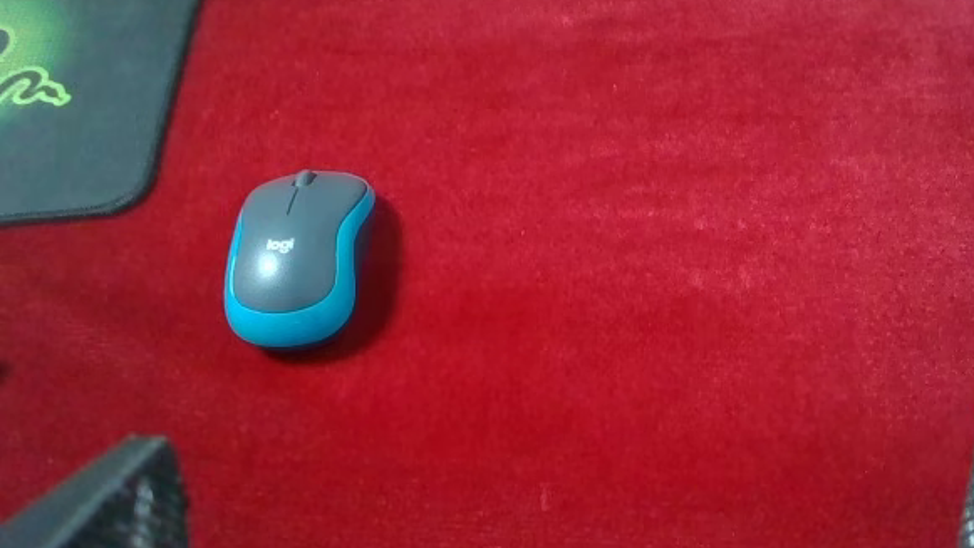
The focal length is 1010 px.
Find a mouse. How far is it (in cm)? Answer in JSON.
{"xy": [299, 227], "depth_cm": 42.4}
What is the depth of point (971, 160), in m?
0.456
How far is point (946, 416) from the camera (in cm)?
38.2
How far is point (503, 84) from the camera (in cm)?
52.0
